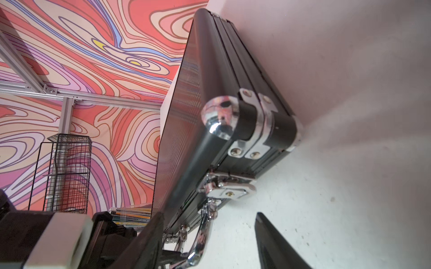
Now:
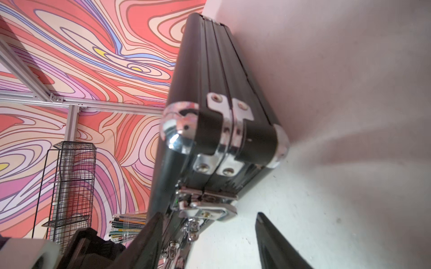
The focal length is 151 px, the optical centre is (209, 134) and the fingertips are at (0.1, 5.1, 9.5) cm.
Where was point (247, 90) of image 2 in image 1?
[265, 85]
